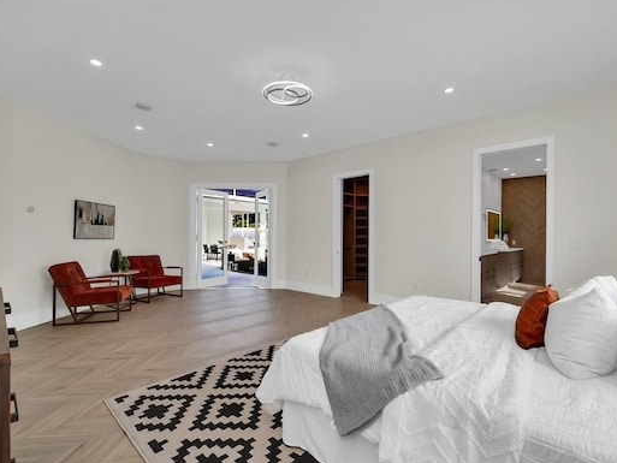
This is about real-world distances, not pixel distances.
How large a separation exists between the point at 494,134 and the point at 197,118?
3998 millimetres

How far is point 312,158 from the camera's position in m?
6.55

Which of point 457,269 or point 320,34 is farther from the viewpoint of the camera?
point 457,269

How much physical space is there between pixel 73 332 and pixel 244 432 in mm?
3202

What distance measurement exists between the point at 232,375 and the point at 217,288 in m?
4.66

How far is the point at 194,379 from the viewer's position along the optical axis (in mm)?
2664

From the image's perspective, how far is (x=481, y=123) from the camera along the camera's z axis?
4.21 meters

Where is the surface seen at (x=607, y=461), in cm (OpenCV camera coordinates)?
(90, 69, 90)

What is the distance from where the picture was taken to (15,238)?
4087 mm

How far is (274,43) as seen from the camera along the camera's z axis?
2.73 m

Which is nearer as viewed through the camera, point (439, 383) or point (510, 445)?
point (510, 445)

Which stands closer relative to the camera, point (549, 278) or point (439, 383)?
point (439, 383)

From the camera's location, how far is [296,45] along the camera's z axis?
2.74m

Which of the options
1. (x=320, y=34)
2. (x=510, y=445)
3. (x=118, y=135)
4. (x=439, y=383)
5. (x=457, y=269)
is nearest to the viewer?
(x=510, y=445)

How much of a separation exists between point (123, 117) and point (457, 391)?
5.00 m

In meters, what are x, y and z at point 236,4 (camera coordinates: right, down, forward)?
(-0.50, -1.59, 2.29)

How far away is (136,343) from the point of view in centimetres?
358

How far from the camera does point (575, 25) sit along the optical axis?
7.84 feet

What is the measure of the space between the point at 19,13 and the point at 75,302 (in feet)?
10.6

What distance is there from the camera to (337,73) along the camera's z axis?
3194 millimetres

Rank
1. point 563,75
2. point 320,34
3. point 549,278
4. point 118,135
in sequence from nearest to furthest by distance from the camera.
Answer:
1. point 320,34
2. point 563,75
3. point 549,278
4. point 118,135

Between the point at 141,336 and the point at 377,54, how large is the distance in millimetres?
3945

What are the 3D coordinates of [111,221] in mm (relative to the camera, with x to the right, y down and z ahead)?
(-3407, -158, 5673)
